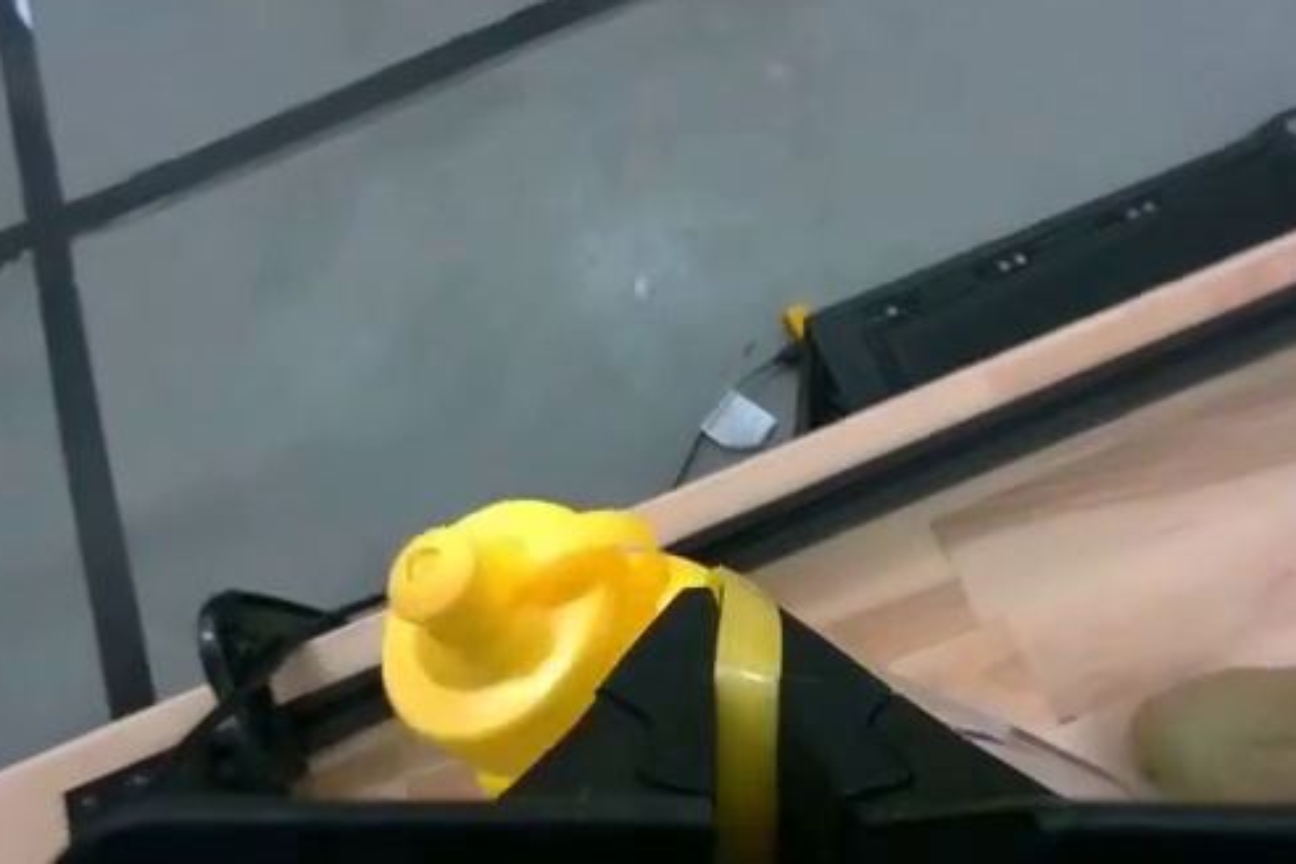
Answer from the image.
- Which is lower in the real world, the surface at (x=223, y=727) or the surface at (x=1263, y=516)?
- The surface at (x=1263, y=516)
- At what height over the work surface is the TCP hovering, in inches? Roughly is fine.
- 9 in
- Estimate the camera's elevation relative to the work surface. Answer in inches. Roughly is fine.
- 14 in
